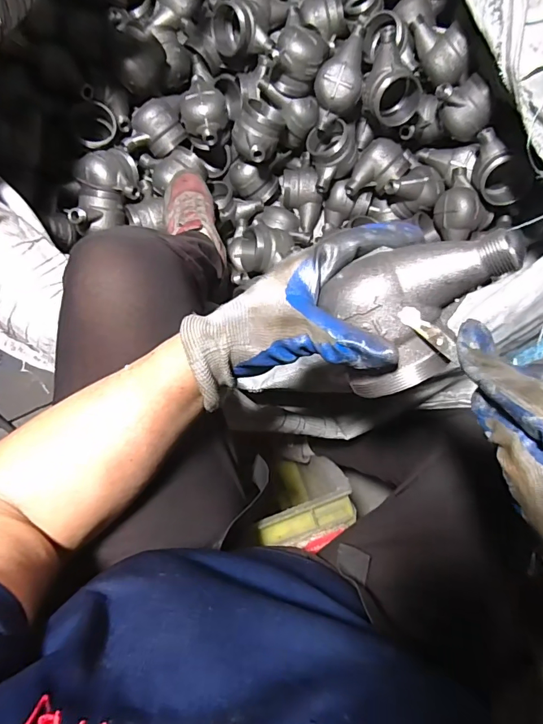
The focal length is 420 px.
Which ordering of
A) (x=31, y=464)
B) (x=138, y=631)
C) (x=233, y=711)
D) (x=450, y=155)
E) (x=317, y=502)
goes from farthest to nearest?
(x=450, y=155) > (x=317, y=502) > (x=31, y=464) > (x=138, y=631) > (x=233, y=711)

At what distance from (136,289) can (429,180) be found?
2.143 ft

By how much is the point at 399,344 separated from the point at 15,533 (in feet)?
0.83

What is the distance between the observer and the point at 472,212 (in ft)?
2.38

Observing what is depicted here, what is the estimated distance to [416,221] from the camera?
764mm

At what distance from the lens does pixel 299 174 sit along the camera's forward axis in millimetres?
803

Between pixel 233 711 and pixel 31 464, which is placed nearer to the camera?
pixel 233 711

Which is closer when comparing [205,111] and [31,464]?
[31,464]

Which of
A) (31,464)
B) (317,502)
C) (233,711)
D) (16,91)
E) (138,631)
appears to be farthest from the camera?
(16,91)

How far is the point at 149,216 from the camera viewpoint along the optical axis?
2.330 ft

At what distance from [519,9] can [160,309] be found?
59.5cm

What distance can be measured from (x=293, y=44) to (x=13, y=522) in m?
0.76

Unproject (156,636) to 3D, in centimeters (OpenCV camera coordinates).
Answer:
(-5.4, 12.9, 19.9)

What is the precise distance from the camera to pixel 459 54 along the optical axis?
68.7 cm

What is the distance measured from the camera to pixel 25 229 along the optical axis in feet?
1.63

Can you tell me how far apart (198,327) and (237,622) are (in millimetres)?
169

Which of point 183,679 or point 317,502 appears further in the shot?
point 317,502

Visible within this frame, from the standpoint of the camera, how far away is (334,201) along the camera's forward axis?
0.82m

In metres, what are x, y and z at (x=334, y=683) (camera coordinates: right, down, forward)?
(0.032, 0.161, 0.212)

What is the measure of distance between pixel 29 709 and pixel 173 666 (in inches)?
2.34

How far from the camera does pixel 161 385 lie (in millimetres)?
276

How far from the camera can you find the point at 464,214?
0.72 metres

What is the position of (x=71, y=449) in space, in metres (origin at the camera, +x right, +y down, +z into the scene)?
(-0.128, 0.056, 0.270)
